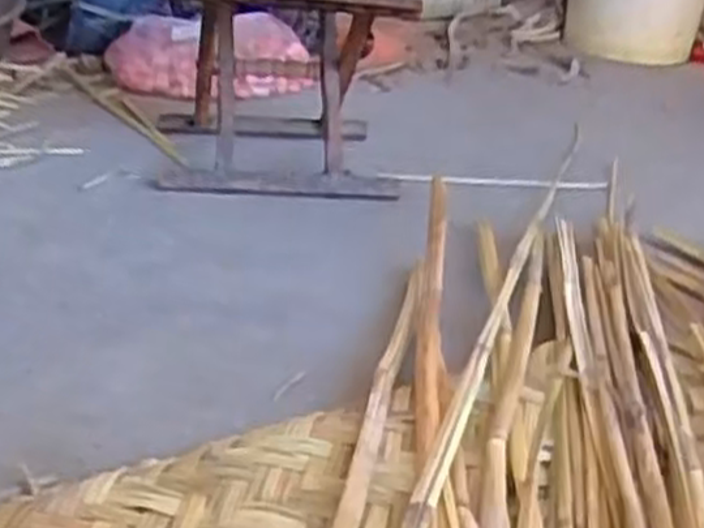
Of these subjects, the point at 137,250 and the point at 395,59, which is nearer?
the point at 137,250

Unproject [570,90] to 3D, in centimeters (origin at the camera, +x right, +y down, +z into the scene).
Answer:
(34.8, -27.8, 165.7)

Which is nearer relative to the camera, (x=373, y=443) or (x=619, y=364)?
(x=373, y=443)

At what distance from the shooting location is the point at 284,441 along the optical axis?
75.0cm

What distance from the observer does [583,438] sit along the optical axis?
0.769 meters

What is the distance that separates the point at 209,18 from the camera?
1170 millimetres

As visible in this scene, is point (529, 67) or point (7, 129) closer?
point (7, 129)

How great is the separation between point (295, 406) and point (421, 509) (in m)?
0.194

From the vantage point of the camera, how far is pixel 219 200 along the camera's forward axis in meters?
1.178

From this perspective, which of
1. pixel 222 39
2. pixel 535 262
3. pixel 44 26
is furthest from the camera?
pixel 44 26

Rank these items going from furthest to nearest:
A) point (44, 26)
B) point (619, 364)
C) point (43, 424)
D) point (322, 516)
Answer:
1. point (44, 26)
2. point (619, 364)
3. point (43, 424)
4. point (322, 516)

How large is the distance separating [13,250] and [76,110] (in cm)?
46.7

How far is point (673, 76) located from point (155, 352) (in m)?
1.155

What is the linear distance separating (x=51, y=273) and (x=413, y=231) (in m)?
0.447

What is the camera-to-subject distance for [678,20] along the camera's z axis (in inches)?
66.75

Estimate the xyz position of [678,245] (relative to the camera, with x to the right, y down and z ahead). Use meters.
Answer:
(0.358, -0.020, 1.149)

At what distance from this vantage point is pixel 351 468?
27.94 inches

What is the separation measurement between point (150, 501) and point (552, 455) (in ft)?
0.962

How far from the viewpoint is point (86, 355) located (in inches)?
33.55

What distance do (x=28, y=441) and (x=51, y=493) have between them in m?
0.082

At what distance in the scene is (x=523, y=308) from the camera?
3.136ft

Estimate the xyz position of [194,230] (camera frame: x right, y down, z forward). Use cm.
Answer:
(-17.5, -3.8, 113.2)

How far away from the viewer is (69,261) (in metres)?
1.020
